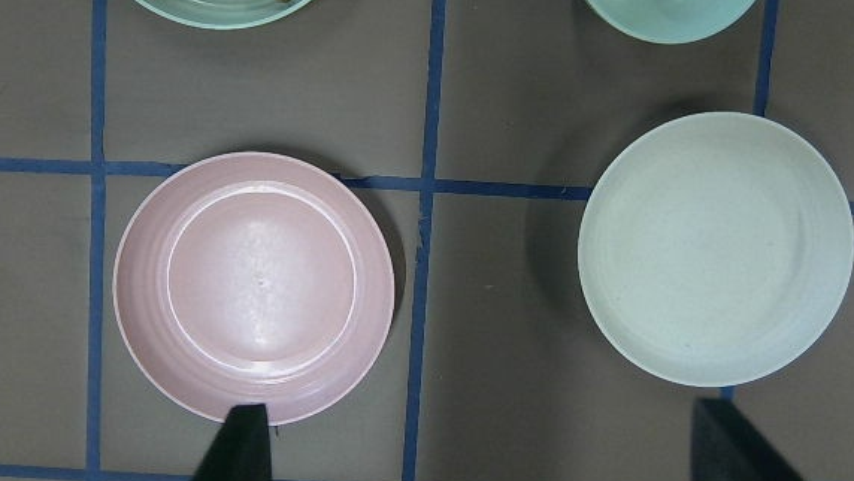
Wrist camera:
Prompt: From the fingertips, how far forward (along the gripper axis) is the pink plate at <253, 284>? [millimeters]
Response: The pink plate at <253, 284>: 354 mm.

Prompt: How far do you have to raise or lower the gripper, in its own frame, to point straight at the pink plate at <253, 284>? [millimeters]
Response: You'd move 70 mm down.

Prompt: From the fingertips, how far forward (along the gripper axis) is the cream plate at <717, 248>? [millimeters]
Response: The cream plate at <717, 248>: 356 mm.

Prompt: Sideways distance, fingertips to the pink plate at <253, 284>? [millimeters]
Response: Roughly 142 mm left.

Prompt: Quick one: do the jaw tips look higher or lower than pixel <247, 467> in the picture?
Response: The jaw tips are higher in the picture.

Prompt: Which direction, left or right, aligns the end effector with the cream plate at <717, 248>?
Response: Going by the photo, right.

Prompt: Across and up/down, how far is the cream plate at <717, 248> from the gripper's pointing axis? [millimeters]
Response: Shift 205 mm right and 43 mm down.

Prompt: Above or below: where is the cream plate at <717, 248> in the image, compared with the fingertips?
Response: The cream plate at <717, 248> appears above the fingertips in the image.

